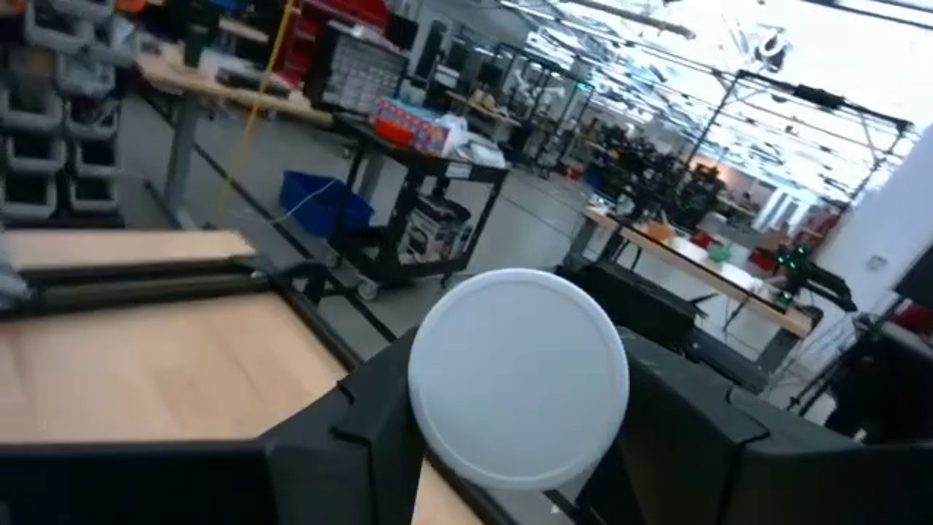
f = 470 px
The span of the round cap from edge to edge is 37 mm.
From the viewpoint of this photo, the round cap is 82 mm away.
